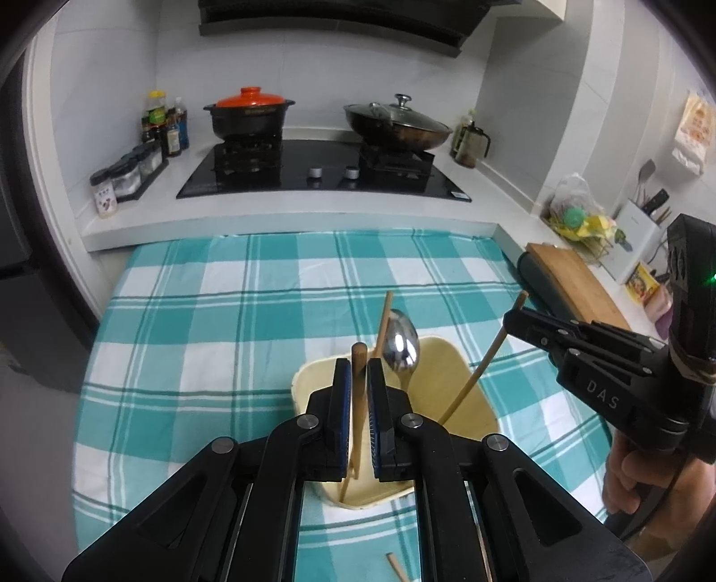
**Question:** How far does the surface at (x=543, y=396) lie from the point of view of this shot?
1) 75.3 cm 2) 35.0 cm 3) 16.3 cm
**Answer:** 2

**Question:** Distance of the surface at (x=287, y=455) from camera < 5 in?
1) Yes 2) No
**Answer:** 1

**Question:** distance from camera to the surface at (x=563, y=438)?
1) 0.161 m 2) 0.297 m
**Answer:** 2

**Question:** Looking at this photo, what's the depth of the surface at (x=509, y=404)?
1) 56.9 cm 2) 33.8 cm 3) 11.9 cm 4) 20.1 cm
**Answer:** 2

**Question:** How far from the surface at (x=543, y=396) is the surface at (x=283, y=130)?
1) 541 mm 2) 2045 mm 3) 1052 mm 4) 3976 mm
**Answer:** 3

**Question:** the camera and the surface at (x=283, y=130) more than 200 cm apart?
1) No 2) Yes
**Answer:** 1

